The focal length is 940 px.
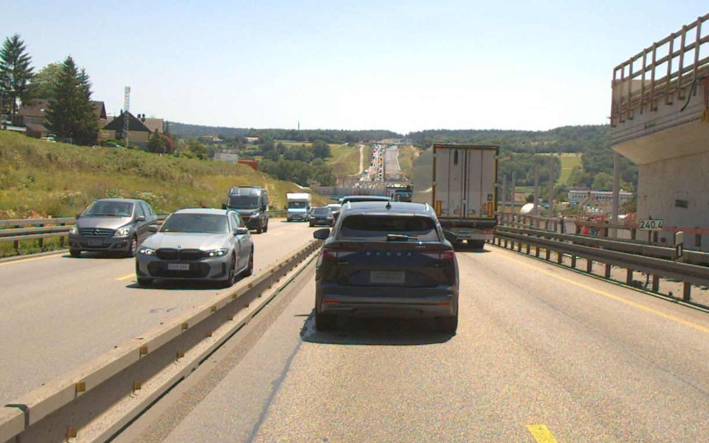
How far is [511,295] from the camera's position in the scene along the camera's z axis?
17425mm

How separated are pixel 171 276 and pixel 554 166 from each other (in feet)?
129

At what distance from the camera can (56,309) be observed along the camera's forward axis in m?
14.2

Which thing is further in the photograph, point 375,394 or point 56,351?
point 56,351

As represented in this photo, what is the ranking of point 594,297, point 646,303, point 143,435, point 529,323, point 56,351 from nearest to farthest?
1. point 143,435
2. point 56,351
3. point 529,323
4. point 646,303
5. point 594,297

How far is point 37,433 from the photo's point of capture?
509cm

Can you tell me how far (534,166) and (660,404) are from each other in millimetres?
52756

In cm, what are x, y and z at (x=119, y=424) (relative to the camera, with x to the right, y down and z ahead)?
(-157, 129, 635)

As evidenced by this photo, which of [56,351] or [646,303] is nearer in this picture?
[56,351]

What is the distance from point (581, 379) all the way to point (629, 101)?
24748mm

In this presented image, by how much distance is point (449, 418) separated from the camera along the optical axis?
277 inches

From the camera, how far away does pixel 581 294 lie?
59.4 feet

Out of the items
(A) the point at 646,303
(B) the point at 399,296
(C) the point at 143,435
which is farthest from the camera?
(A) the point at 646,303

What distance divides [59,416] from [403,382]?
3.80 m

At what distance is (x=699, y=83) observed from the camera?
25.1m

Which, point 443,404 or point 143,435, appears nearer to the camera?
point 143,435

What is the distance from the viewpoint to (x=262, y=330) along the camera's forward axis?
11901 millimetres

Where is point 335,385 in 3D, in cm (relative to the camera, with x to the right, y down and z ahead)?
(-17, 137, 828)

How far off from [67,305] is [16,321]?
186 cm

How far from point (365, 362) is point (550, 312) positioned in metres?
6.07

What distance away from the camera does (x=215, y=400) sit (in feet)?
25.1

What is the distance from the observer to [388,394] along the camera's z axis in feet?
26.3

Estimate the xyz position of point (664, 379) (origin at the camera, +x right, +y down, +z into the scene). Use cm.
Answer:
(294, 143, 884)
